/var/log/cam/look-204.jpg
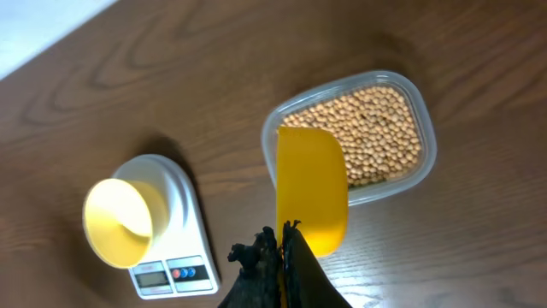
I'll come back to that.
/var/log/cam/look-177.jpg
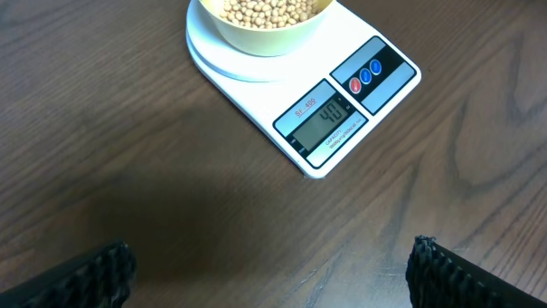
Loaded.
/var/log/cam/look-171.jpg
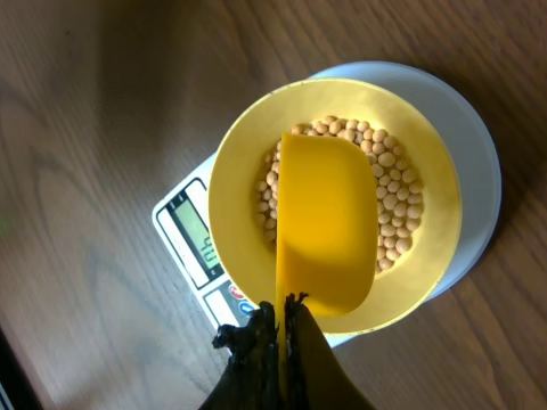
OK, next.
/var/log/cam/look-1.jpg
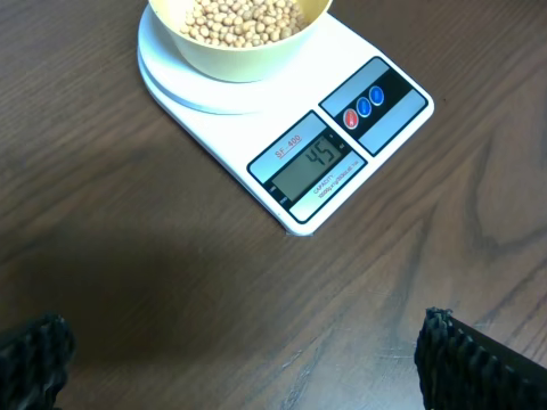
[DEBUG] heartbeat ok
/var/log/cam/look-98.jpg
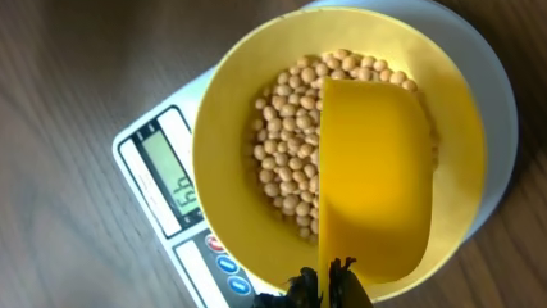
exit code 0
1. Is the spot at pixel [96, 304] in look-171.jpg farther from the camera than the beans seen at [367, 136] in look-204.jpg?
Yes
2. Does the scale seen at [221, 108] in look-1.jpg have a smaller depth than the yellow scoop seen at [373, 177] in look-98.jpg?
No
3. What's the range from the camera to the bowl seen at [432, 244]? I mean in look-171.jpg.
17.3cm
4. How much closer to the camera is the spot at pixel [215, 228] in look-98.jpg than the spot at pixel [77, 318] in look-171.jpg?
16.4cm
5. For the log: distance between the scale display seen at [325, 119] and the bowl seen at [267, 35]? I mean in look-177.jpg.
8.5cm
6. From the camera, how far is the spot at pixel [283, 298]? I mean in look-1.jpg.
23.7cm
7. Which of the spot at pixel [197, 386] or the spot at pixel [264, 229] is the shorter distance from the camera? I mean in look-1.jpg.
The spot at pixel [197, 386]
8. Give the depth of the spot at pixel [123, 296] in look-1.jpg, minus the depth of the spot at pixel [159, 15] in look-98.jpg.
-3.6cm
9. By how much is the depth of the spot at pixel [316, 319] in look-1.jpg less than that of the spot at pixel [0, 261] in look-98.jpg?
9.7cm
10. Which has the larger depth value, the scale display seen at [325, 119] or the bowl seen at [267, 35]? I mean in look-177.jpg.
The scale display
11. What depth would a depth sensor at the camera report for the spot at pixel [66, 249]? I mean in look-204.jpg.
52.1cm
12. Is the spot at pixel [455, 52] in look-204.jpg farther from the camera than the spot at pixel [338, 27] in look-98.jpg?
Yes
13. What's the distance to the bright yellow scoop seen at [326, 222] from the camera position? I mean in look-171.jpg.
11.2cm
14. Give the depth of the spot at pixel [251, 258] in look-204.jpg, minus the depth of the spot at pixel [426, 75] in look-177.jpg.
-21.3cm
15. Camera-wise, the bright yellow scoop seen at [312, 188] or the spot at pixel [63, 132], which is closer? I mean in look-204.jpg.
The bright yellow scoop seen at [312, 188]
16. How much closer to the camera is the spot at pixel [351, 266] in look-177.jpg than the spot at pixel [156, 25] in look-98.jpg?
4.3cm
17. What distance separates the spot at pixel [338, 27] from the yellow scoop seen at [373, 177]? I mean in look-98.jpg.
8.3cm
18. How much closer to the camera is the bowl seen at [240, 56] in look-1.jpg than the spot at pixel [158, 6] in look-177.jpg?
11.6cm
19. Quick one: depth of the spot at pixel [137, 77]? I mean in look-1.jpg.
29.6cm
